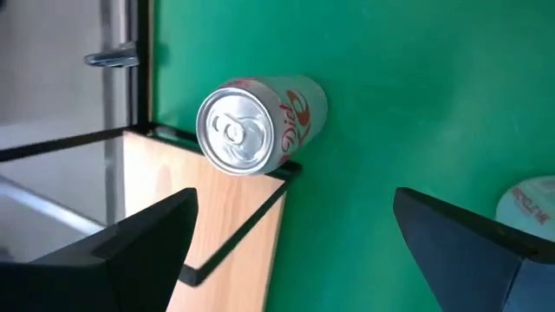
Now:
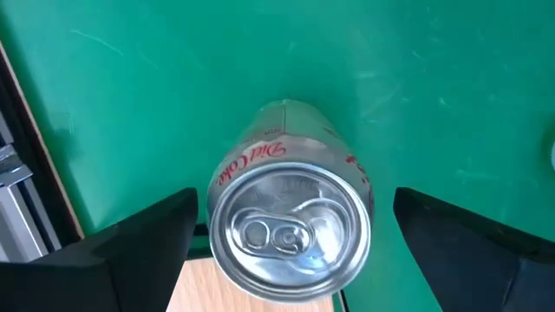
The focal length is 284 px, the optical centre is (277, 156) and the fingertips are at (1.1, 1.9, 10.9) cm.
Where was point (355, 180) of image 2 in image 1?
[279, 118]
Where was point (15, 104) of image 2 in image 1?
[145, 16]
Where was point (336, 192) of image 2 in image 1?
[265, 119]
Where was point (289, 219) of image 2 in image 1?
[236, 122]
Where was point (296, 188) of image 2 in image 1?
[248, 109]
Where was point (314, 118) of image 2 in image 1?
[297, 87]
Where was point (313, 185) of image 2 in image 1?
[256, 110]
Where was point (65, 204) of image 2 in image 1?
[148, 96]
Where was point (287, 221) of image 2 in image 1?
[235, 123]
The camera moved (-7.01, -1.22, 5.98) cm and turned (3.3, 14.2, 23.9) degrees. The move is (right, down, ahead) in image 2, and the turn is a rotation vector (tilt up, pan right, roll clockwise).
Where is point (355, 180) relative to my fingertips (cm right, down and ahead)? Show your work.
Same point in image 1: (279, 118)
Lens distortion: small
Without the rotation = (279, 118) rotated by (-3.3, -14.2, -23.9) degrees = (197, 150)
Shift in x = 197 - 355 = -158 px
Pixels from centre = 197 - 277 = -80 px
Depth = (focal length × move right - pixels from centre × move ahead) / shift = (284 × (-7.01) - (-80) × 5.98) / (-158) = (-1990.84 - (-478.4)) / (-158) = -1512.44 / (-158) = 9.6 cm
Right of the camera = (x - centre x) × depth / focal length = (355 - 277) × 9.6 / 284 = 2.6 cm
Down from the camera = (y - centre y) × depth / focal length = (180 - 156) × 9.6 / 284 = 0.8 cm
From the fingertips = (right, down, depth) - fingertips = (2.6, 0.8, 9.6) - (1.1, 1.9, 10.9) = (1.5, -1.1, -1.3) cm
Would the fingertips close on that exact spot? maybe
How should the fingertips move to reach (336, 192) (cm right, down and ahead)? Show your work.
Same point in image 1: (265, 119)
Lens distortion: small
Without the rotation = (265, 119) rotated by (-3.3, -14.2, -23.9) degrees = (183, 157)
Shift in x = 183 - 336 = -153 px
Pixels from centre = 183 - 277 = -94 px
Depth = (focal length × move right - pixels from centre × move ahead) / shift = (284 × (-7.01) - (-94) × 5.98) / (-153) = (-1990.84 - (-562.12)) / (-153) = -1428.72 / (-153) = 9.3 cm
Right of the camera = (x - centre x) × depth / focal length = (336 - 277) × 9.3 / 284 = 1.9 cm
Down from the camera = (y - centre y) × depth / focal length = (192 - 156) × 9.3 / 284 = 1.2 cm
From the fingertips = (right, down, depth) - fingertips = (1.9, 1.2, 9.3) - (1.1, 1.9, 10.9) = (0.8, -0.7, -1.6) cm
Would the fingertips close on that exact spot? maybe
